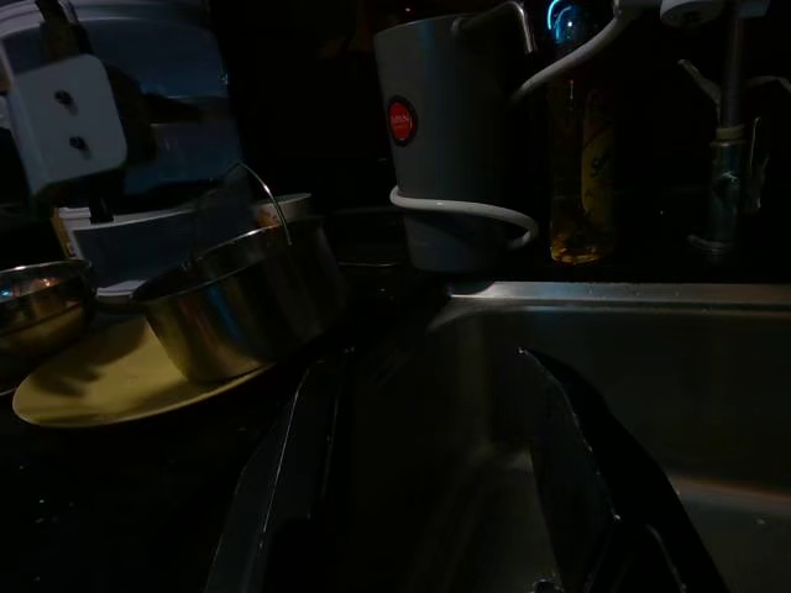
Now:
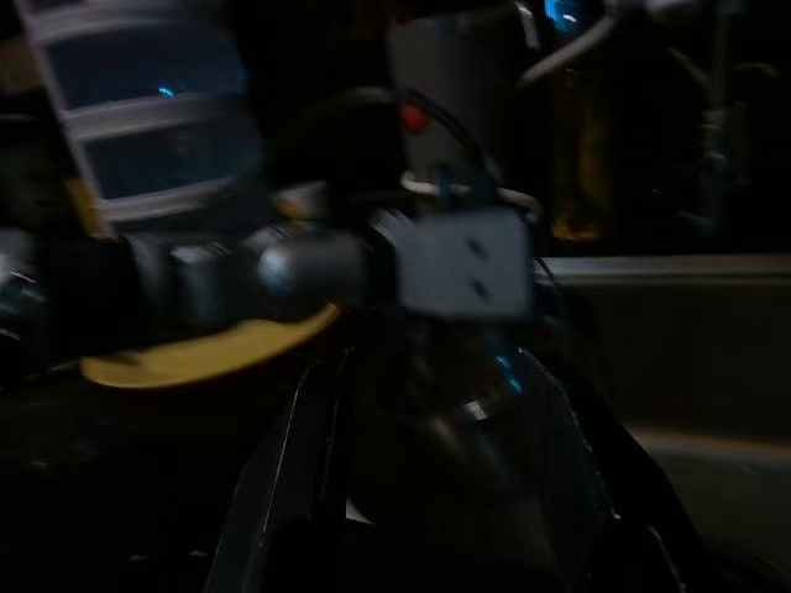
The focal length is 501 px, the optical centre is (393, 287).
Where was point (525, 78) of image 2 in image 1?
[524, 87]
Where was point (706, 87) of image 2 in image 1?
[718, 101]
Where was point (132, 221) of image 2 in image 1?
[98, 230]
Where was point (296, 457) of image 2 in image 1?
on the gripper
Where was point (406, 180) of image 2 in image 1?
[394, 196]
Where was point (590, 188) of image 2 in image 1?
[590, 207]
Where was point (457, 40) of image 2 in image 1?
[450, 44]
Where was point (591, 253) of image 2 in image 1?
[590, 278]
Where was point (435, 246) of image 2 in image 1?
moved
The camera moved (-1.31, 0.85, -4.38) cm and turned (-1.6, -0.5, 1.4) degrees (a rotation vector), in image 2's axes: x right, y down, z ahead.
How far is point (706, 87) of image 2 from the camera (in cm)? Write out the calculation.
Match in image 1: (718, 101)
Lens distortion: small
With the camera's turn undone = (718, 101) rotated by (1.6, 0.5, -1.4) degrees = (723, 76)
Shift in x = 723 - 706 = 17 px
Pixels from centre = 723 - 393 = 330 px
Depth = (focal length * move right - pixels from centre * move ahead) / shift = (501 * (-1.31) - 330 * (-4.38)) / 17 = (-656.31 - (-1445.4)) / 17 = 789.09 / 17 = 46.4 cm
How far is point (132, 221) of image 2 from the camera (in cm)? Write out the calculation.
Match in image 1: (98, 230)
Lens distortion: small
With the camera's turn undone = (98, 230) rotated by (1.6, 0.5, -1.4) degrees = (101, 223)
Shift in x = 101 - 132 = -31 px
Pixels from centre = 101 - 393 = -292 px
Depth = (focal length * move right - pixels from centre * move ahead) / shift = (501 * (-1.31) - (-292) * (-4.38)) / (-31) = (-656.31 - 1278.96) / (-31) = -1935.27 / (-31) = 62.4 cm
